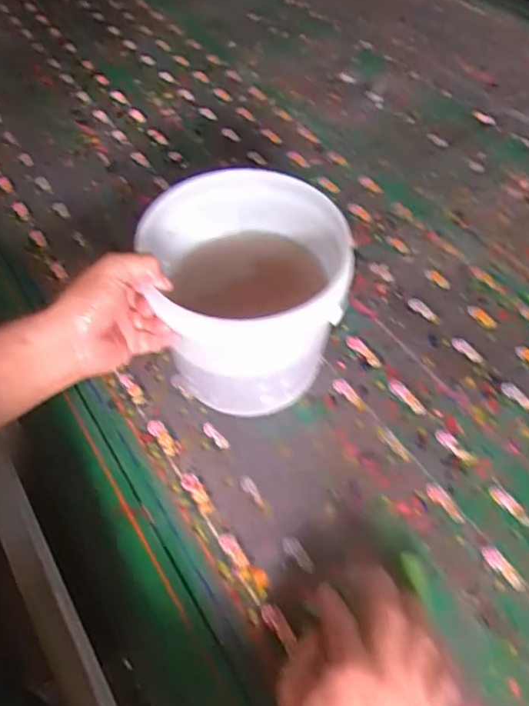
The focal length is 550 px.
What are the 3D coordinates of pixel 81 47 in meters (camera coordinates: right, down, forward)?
(-0.412, -0.690, 1.235)

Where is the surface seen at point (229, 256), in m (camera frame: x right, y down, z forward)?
(-0.038, -0.105, 0.598)

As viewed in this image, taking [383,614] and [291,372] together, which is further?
[291,372]

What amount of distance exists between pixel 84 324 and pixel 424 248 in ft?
1.66

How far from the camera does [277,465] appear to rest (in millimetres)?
588

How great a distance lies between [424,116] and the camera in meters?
0.96

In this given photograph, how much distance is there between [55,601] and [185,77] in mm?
933

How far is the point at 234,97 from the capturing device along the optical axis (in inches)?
39.08

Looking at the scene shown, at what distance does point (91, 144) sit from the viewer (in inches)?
36.97

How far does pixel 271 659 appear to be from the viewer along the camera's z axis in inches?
19.41

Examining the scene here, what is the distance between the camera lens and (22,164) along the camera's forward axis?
912mm

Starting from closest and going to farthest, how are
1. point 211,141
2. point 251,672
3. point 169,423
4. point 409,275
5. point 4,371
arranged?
point 4,371, point 251,672, point 169,423, point 409,275, point 211,141

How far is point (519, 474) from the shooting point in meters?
0.57

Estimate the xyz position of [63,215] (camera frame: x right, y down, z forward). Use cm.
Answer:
(-30.3, -20.7, 82.4)

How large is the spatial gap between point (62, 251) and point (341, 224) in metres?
0.42

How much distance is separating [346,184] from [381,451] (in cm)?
44.1

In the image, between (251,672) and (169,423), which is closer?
(251,672)

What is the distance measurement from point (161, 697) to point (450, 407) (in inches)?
16.16

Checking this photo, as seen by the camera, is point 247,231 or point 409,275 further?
point 409,275

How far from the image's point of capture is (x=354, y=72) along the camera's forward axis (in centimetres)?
108.2

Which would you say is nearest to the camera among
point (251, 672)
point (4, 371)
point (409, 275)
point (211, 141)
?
point (4, 371)

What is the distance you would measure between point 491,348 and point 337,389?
0.649 ft

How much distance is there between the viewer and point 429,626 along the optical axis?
0.45m
